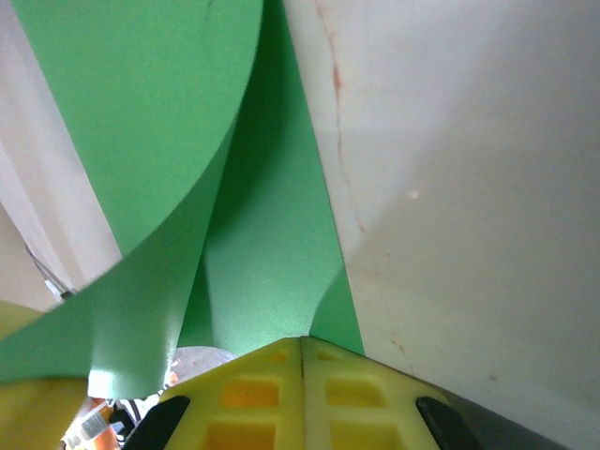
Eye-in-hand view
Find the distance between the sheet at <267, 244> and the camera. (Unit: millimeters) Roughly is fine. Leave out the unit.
81

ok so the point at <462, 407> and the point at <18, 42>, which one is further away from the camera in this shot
point at <18, 42>

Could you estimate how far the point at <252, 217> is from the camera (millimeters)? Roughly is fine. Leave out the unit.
80

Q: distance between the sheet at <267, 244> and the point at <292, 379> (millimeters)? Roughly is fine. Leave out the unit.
28

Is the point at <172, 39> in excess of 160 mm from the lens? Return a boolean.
False

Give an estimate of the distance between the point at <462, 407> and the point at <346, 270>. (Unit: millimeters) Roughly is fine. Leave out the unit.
31

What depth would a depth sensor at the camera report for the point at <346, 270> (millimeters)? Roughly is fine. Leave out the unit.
68

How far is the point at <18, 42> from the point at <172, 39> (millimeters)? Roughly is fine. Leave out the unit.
113

